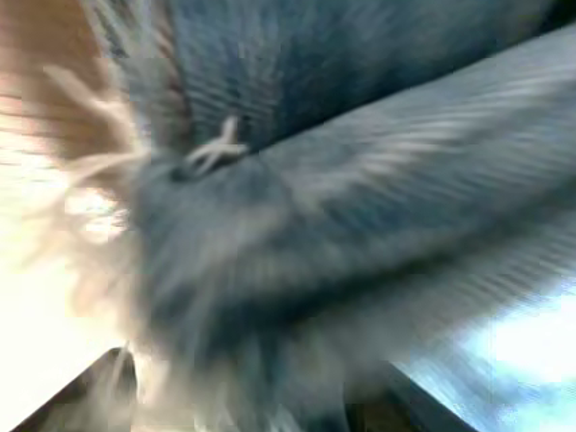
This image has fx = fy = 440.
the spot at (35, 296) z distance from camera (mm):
121
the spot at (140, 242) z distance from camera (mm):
111
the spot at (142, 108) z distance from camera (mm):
97
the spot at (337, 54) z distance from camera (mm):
101
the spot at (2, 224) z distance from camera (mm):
105
